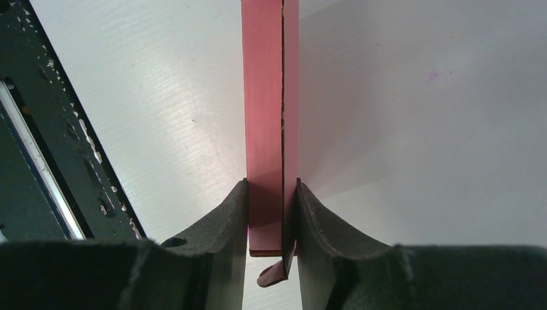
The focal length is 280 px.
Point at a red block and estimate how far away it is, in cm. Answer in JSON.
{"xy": [268, 15], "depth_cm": 12.2}
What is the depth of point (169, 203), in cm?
23.1
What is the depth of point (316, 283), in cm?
7.2
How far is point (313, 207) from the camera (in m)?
0.105
